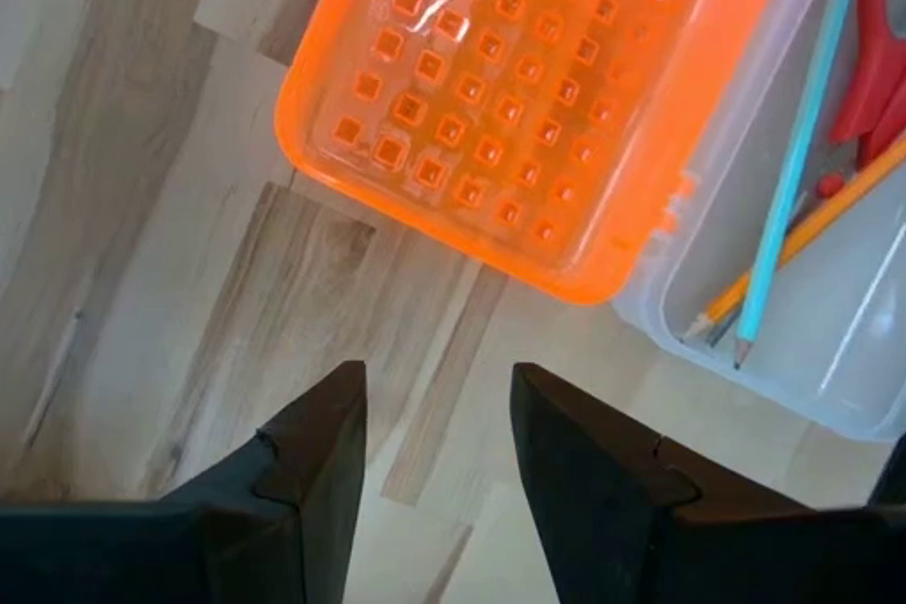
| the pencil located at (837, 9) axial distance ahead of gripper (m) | 0.15 |
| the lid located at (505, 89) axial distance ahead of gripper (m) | 0.13 |
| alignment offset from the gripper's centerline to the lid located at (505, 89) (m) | right: 0.03 and up: 0.05 |
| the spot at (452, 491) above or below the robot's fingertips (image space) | below |
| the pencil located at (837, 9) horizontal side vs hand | right |
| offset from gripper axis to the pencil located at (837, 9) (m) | right: 0.16 and up: 0.08 |
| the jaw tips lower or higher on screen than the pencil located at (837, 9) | lower |
